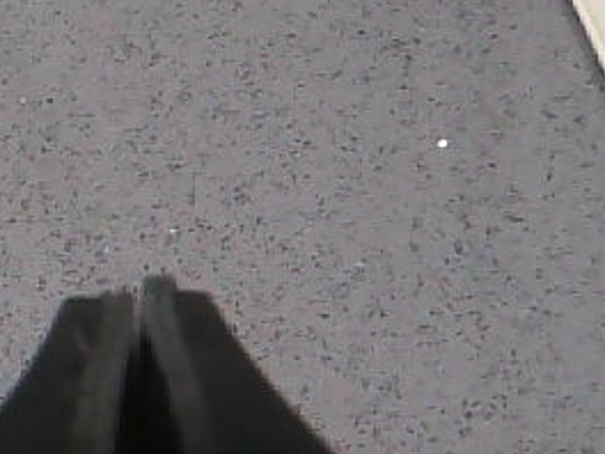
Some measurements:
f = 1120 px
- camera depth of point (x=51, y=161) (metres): 0.48
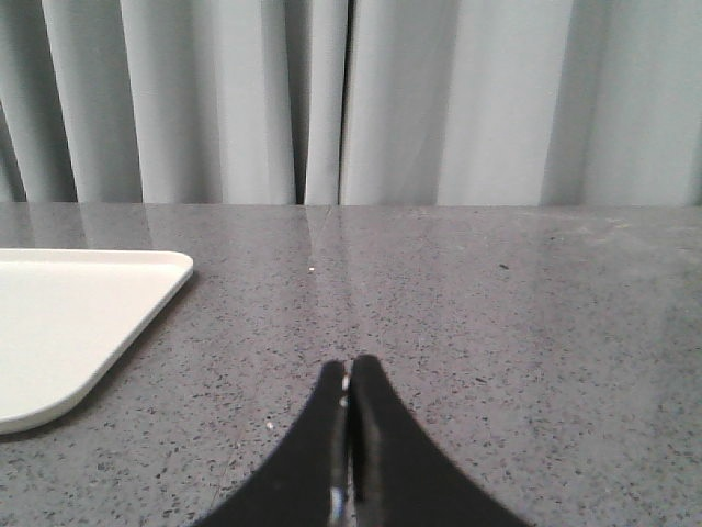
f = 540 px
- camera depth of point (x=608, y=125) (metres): 0.62
